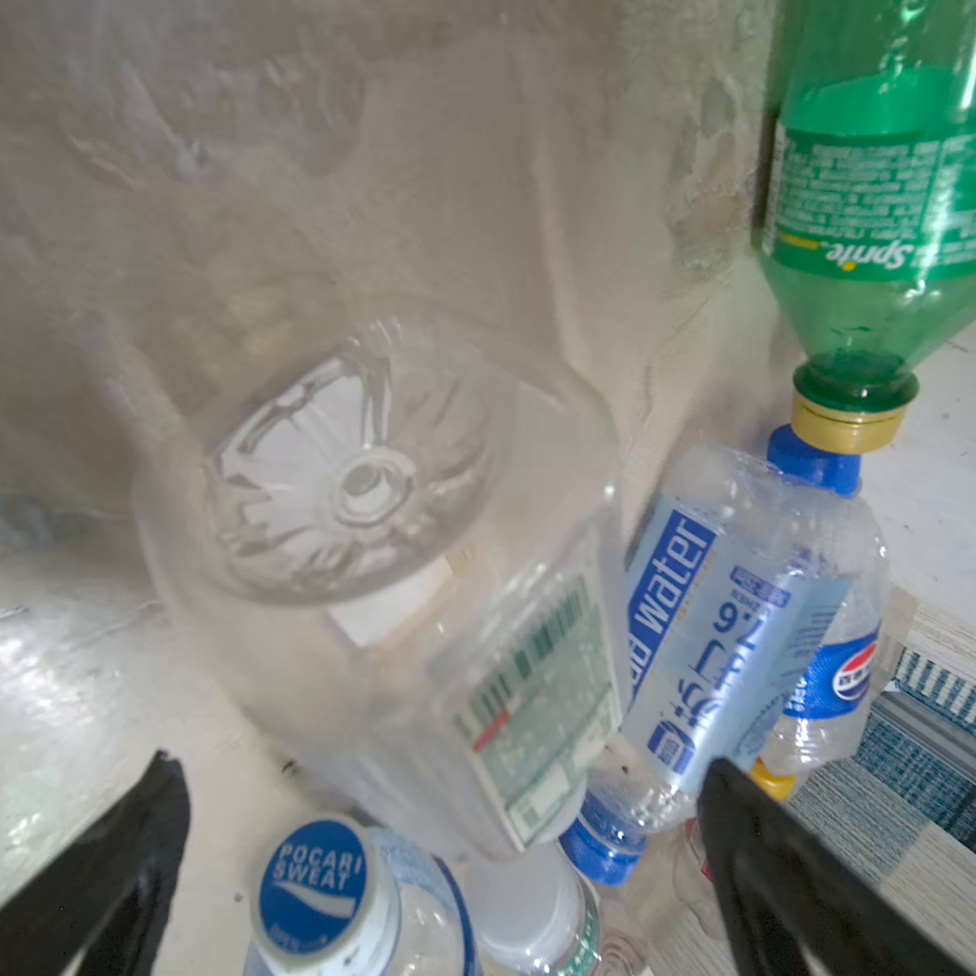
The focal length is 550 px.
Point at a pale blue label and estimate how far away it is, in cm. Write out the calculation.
Location: (706, 643)
Opposite edges: (656, 766), (751, 551)
Size in the image = sqrt((751 - 656)**2 + (766 - 551)**2) = 235 px
Physical size ~ 7.5 cm
Distance = focal length * physical size / size in the image = 550 * 7.5 / 235 = 17.6 cm
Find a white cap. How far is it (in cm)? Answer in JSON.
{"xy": [321, 883], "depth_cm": 12.3}
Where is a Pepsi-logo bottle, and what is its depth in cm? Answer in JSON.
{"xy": [842, 676], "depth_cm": 22.1}
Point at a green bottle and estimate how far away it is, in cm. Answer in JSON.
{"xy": [909, 193], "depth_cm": 12.0}
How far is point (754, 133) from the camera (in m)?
0.149
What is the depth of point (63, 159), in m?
0.077
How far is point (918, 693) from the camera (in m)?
0.653
